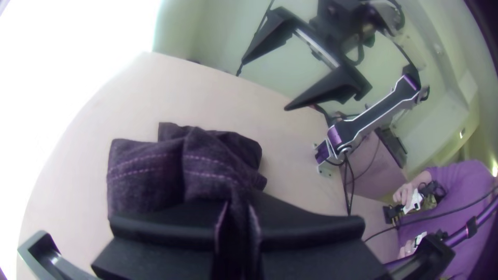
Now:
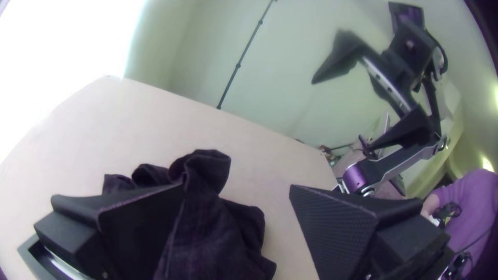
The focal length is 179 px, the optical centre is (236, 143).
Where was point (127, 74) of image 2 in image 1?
[155, 48]
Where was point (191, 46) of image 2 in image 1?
[212, 17]
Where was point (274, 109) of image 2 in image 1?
[291, 75]
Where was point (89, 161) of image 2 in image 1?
[145, 116]
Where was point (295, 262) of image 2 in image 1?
[282, 187]
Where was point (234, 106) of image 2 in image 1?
[254, 71]
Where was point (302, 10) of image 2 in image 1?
out of view
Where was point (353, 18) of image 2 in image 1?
out of view
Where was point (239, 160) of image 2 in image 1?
[249, 115]
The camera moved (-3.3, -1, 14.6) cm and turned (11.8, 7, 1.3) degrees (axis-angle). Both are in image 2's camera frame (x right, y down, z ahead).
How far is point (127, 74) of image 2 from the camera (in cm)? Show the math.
Same point in image 1: (155, 48)
Lens distortion: too large to triangulate
Depth by eye: about 72.9 cm
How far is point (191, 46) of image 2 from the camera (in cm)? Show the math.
Same point in image 1: (212, 17)
Lens distortion: too large to triangulate
Depth by eye: about 140.2 cm
